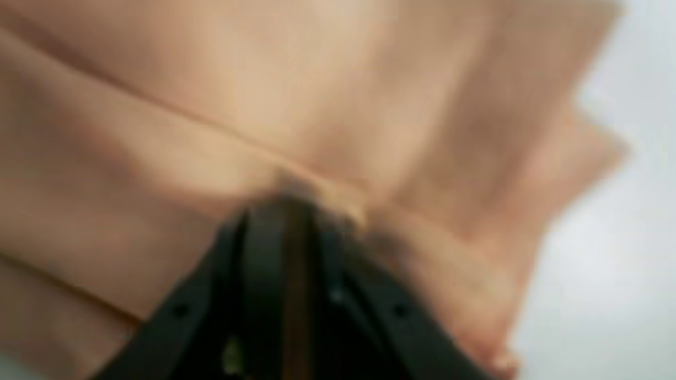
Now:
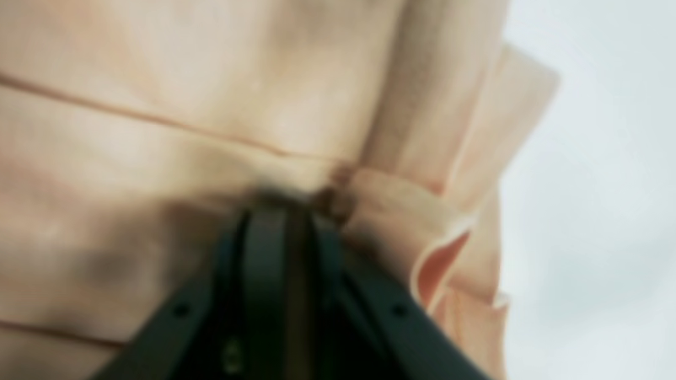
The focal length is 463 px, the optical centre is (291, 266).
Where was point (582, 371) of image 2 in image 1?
out of view
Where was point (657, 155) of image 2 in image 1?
out of view
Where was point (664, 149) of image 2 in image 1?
out of view
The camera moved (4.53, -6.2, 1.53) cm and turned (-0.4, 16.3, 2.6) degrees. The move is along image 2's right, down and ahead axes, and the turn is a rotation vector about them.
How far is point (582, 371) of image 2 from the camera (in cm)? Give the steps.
Match in image 1: out of view, so can't triangulate
Depth: about 14.8 cm
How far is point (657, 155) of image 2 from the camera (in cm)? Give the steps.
Match in image 1: out of view, so can't triangulate
Depth: about 13.8 cm
